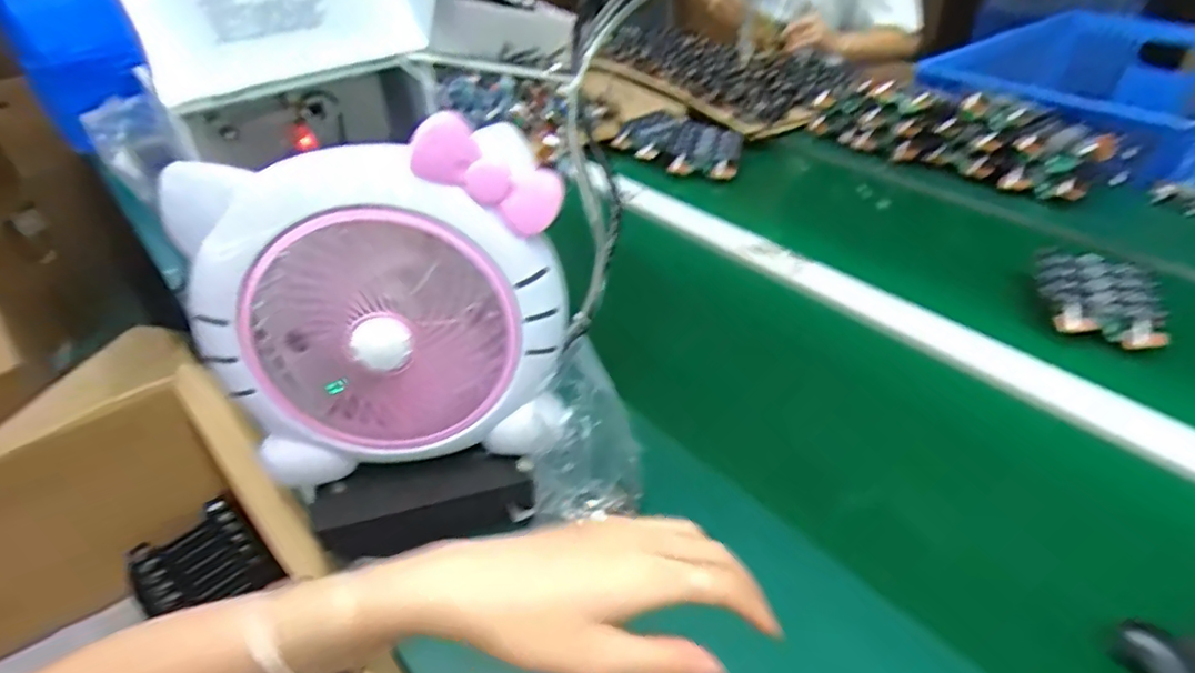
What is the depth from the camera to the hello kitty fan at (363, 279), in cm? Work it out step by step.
Edge pixels: (185, 307), (569, 307)
Physical size across the view: about 28.1 cm
Size in the image = 569 - 185 = 384 px
Focal length: about 660 px
Distance from the camera = focal length * physical size / size in the image = 660 * 28.1 / 384 = 48.3 cm
